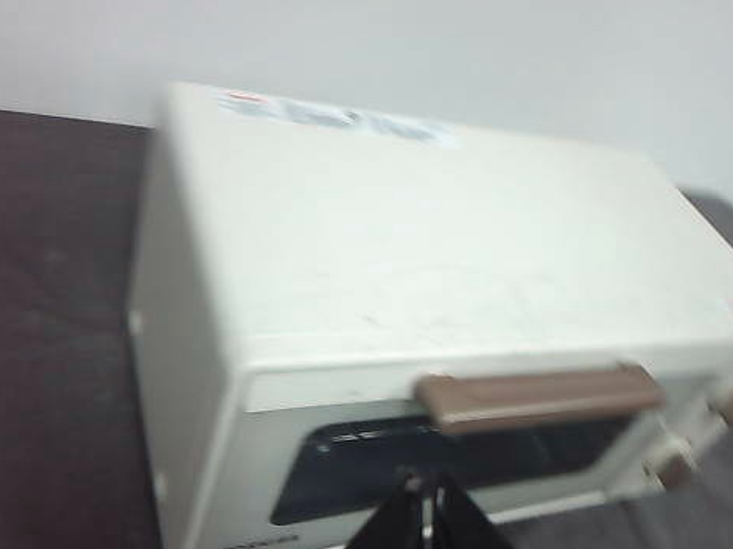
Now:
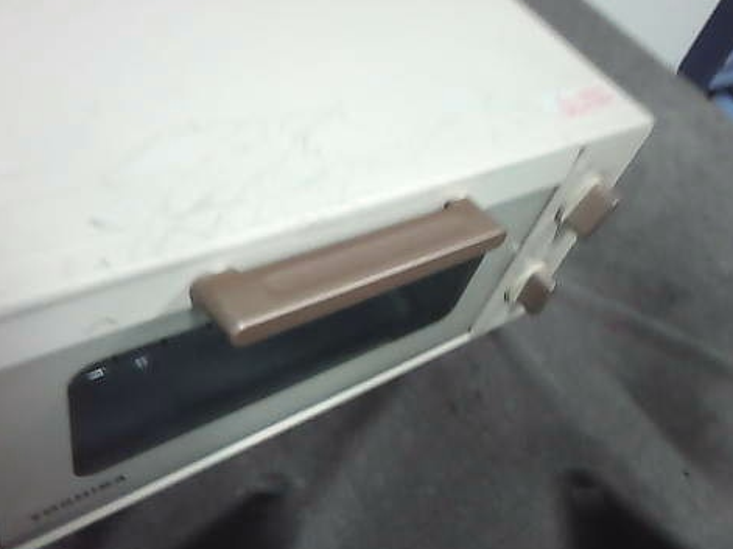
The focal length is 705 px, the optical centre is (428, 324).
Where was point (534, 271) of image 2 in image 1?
[676, 448]
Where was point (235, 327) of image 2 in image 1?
[446, 418]
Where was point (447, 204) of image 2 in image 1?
[620, 365]
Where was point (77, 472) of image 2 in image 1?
[272, 519]
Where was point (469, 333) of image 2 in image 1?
[602, 494]
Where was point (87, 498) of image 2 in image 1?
[266, 548]
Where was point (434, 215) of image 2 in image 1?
[608, 372]
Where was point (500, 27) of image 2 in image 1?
[682, 234]
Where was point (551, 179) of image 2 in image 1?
[712, 365]
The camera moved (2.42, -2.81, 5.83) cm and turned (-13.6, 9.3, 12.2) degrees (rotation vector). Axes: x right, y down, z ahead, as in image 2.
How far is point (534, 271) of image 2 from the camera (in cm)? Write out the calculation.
Match in image 1: (676, 448)
Lens distortion: small
Corrected for the turn = (676, 448) rotated by (13.6, -9.3, -12.2) degrees = (555, 238)
Disparity in y = 238 − 271 = -33 px
Pixels from centre = 238 − 324 = -86 px
Depth = (focal length × move down − pixels from centre × move ahead) / disparity = (705 × (-2.81) − (-86) × 5.83) / (-33) = (-1981.05 − (-501.38)) / (-33) = -1479.67 / (-33) = 44.8 cm
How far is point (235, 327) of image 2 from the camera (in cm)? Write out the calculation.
Match in image 1: (446, 418)
Lens distortion: small
Corrected for the turn = (446, 418) rotated by (13.6, -9.3, -12.2) degrees = (333, 257)
Disparity in x = 333 − 235 = 98 px
Pixels from centre = 333 − 428 = -95 px
Depth = (focal length × move right − pixels from centre × move ahead) / disparity = (705 × 2.42 − (-95) × 5.83) / 98 = (1706.1 − (-553.85)) / 98 = 2259.95 / 98 = 23.1 cm
